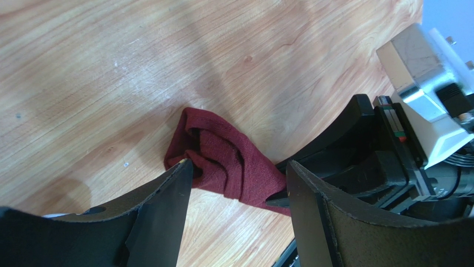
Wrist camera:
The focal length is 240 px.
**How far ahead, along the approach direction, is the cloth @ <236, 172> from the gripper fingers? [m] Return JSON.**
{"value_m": 0.017}

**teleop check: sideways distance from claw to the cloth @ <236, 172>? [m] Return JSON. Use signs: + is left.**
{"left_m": 0.003}

